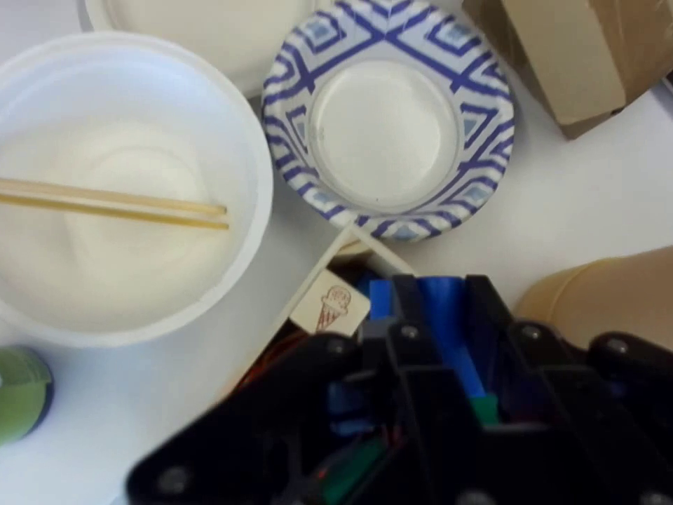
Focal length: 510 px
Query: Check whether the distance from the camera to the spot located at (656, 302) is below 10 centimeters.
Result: no
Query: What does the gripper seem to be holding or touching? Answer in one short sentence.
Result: It seems to have a blue object between its fingers.
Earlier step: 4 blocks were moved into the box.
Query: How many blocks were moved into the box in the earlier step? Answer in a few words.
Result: 4 blocks
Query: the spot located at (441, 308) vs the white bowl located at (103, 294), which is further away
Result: the white bowl
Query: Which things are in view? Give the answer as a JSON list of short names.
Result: ["white bowl", "pair of wooden sticks", "blue and white patterned bowl", "cream block with an ice cream picture", "open box of small items", "blue object", "brown cardboard object", "tan rounded object", "green object", "black gripper"]
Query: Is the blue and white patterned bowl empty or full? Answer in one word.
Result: Empty
